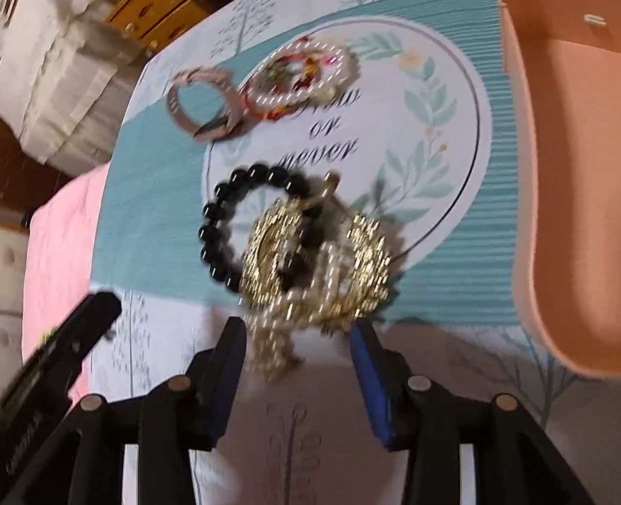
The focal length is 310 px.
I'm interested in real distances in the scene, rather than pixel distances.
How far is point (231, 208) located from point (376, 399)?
0.161 metres

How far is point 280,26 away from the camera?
0.222 m

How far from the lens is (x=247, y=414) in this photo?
6.62 inches

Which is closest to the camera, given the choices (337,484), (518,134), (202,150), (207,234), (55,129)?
(518,134)

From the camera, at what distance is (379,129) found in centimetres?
15.8

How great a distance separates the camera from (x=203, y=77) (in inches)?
6.86

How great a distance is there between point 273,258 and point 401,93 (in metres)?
0.119

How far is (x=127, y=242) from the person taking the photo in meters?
0.277

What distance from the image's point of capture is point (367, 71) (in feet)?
0.552

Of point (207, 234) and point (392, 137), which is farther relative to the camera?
point (207, 234)

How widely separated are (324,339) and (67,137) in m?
1.948

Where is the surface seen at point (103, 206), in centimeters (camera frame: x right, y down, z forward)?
(-27.7, -6.1, 33.9)

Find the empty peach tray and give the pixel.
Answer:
(606,181)

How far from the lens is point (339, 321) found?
14.3cm

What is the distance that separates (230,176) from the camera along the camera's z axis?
7.56 inches

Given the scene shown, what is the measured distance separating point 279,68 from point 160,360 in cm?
24.9

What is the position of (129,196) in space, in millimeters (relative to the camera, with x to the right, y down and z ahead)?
(-202, -63, 295)

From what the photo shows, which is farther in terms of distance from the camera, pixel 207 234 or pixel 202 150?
pixel 202 150

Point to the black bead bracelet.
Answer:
(242, 221)
